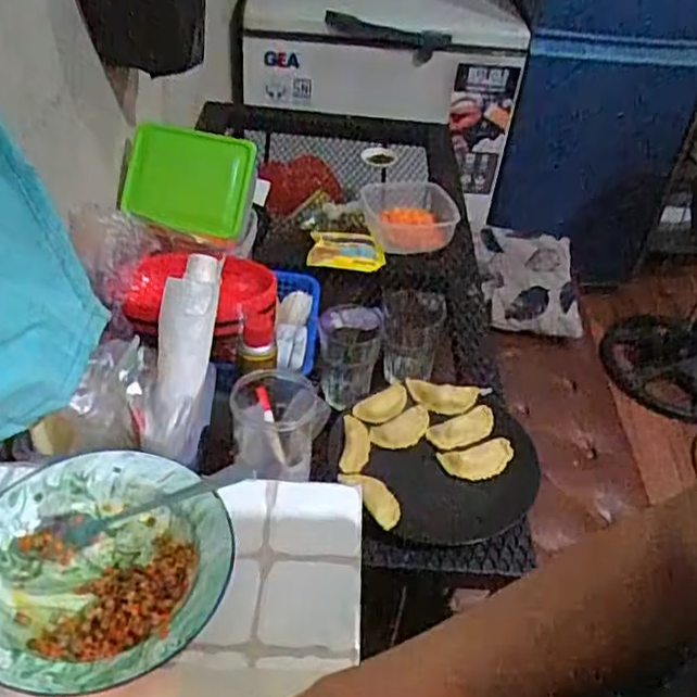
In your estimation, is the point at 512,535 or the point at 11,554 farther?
the point at 512,535

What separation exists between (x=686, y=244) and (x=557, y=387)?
1178mm

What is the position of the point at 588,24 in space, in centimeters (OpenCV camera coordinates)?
(62.8, -84.6, 186.9)

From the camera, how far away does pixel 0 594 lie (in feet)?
1.85

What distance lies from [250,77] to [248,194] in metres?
0.86

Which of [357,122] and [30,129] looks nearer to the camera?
[30,129]

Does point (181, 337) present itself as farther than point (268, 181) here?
No

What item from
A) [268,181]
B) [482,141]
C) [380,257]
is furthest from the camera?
[482,141]

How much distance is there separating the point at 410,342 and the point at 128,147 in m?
0.52

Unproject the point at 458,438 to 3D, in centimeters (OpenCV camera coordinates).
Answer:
(14.3, 11.6, 92.9)

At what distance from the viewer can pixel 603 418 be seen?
4.751ft

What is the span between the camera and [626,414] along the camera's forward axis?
1.86 metres

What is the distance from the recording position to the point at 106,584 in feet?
1.89

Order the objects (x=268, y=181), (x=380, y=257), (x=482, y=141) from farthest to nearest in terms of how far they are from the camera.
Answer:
(x=482, y=141), (x=268, y=181), (x=380, y=257)

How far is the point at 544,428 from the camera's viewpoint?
1.40 meters

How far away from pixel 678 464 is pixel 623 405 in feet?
0.73

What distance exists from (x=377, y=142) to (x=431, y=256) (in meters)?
0.41

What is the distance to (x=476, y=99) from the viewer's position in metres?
2.00

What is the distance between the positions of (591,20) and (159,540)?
1780 mm

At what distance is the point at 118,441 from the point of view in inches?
28.92

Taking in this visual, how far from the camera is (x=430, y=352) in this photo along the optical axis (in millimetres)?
1005

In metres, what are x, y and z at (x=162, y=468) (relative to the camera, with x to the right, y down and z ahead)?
(-0.168, 0.108, 0.645)

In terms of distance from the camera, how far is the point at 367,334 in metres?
0.95
